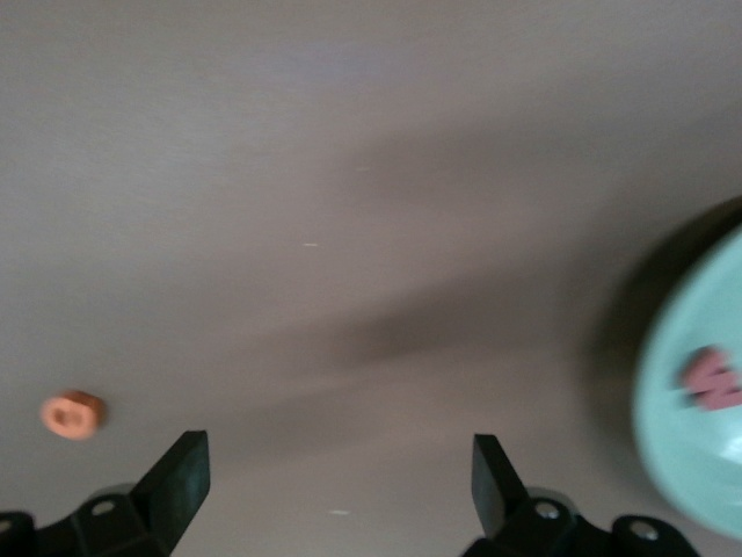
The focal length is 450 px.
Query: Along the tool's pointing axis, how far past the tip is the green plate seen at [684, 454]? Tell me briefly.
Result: Roughly 6.6 cm.
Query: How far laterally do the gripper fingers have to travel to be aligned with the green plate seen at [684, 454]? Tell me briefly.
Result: 17.7 cm right.
